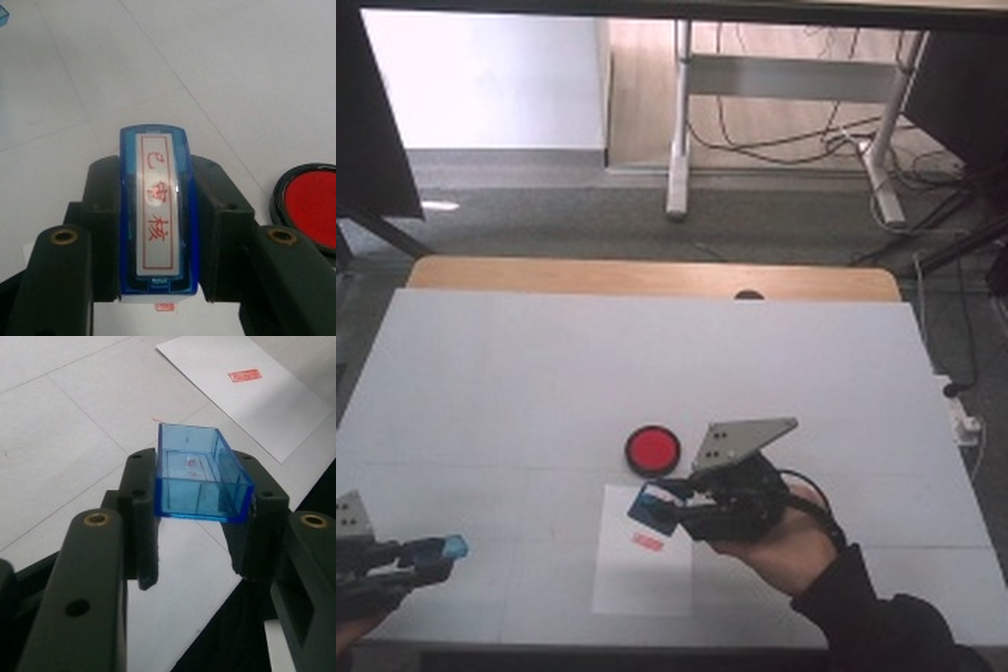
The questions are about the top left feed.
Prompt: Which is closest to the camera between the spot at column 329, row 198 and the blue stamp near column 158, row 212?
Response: the blue stamp near column 158, row 212

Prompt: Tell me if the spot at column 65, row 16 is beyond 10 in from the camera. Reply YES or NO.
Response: YES

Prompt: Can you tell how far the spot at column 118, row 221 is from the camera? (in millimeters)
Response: 77 mm

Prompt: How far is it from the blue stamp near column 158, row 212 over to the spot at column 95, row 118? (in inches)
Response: 8.4 in

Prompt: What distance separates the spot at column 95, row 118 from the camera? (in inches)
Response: 11.2 in

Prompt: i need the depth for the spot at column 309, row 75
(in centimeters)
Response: 31.3 cm

